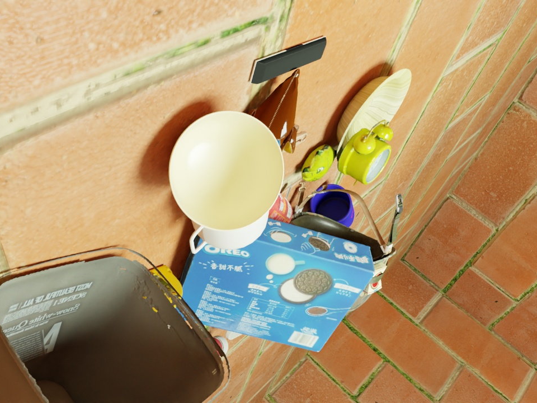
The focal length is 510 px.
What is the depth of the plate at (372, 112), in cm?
85.0
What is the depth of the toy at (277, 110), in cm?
61.0
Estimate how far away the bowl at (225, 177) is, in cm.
53.4
